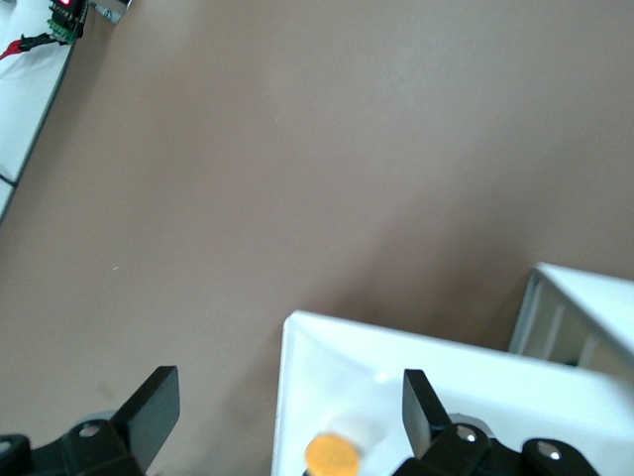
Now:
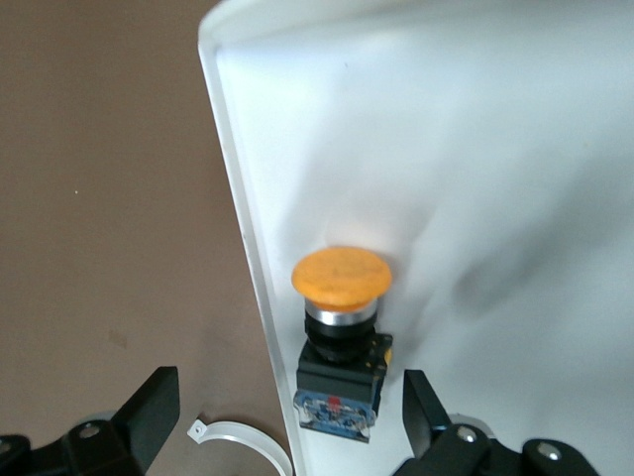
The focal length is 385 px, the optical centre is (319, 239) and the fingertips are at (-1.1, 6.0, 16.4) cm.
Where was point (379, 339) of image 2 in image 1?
out of view
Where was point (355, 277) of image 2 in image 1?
[341, 467]
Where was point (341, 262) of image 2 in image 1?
[334, 451]
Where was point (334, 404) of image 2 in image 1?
out of view
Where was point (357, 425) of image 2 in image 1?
out of view
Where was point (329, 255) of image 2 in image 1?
[328, 443]
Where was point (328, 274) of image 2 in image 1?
[327, 459]
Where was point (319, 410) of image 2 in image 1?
out of view
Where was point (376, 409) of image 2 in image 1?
out of view
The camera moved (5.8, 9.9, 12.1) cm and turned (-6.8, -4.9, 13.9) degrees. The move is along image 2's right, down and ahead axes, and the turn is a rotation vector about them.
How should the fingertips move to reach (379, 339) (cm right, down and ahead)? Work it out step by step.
Same point in image 1: out of view, so can't triangulate
Estimated depth: about 18.0 cm
Right of the camera = (x - centre x) * depth / focal length = (379 - 319) * 18.0 / 385 = 2.8 cm
Down from the camera = (y - centre y) * depth / focal length = (339 - 239) * 18.0 / 385 = 4.7 cm
From the fingertips = (right, down, depth) - fingertips = (2.8, 4.7, 18.0) - (-1.1, 6.0, 16.4) = (3.9, -1.3, 1.6) cm
Between the fingers? no
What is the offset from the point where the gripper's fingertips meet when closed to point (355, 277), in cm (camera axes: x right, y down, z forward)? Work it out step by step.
Same point in image 1: (341, 467)
Lens distortion: small
Corrected for the turn = (341, 467) rotated by (6.8, 4.9, -13.9) degrees = (418, 397)
Disparity in y = 397 - 277 = 120 px
Pixels from centre = 397 - 239 = 158 px
Depth = (focal length * move down - pixels from centre * move ahead) / disparity = (385 * 9.9 - 158 * 12.1) / 120 = (3811.5 - 1911.8) / 120 = 1899.7 / 120 = 15.8 cm
Right of the camera = (x - centre x) * depth / focal length = (355 - 319) * 15.8 / 385 = 1.5 cm
Down from the camera = (y - centre y) * depth / focal length = (277 - 239) * 15.8 / 385 = 1.6 cm
From the fingertips = (right, down, depth) - fingertips = (1.5, 1.6, 15.8) - (-1.1, 6.0, 16.4) = (2.6, -4.4, -0.6) cm
Between the fingers? no
